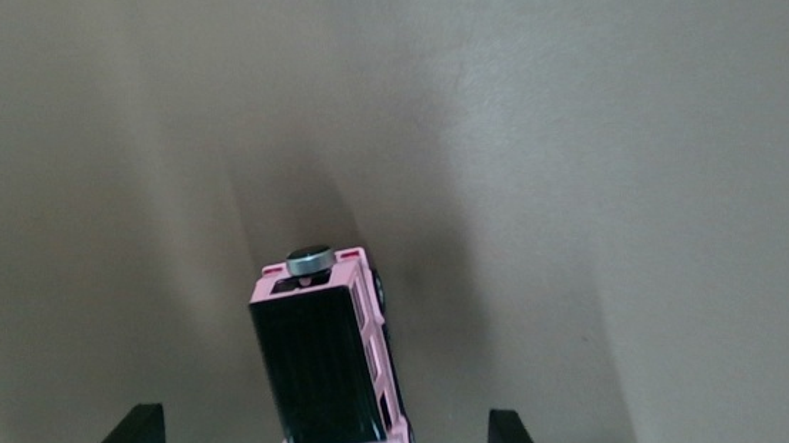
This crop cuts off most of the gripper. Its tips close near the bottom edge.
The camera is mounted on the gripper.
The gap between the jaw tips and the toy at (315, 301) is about 2 inches.
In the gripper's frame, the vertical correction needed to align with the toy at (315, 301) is 1 inch up.
